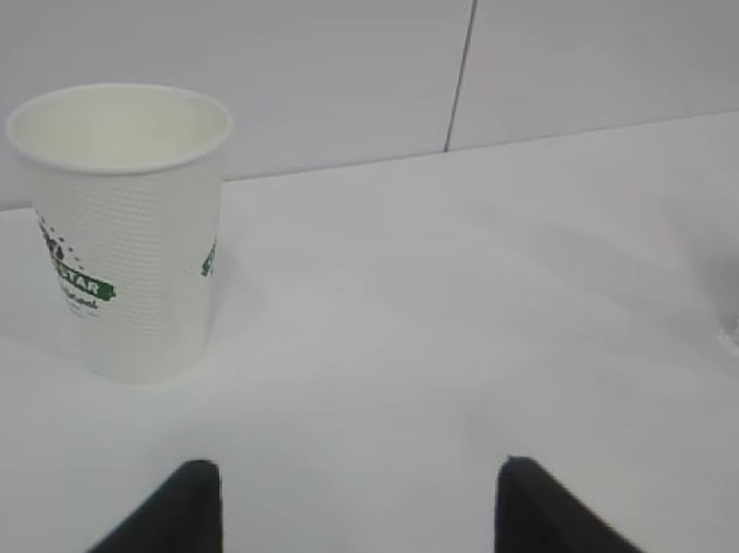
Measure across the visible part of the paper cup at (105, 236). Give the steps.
Real span ≈ 13.0 cm
Opposite edges: (90, 367), (124, 85)
Span in the image = √((124 − 90)² + (367 − 85)²) = 284 px
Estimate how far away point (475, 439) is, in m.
0.33
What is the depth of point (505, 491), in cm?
11.1
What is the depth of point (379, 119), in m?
0.56
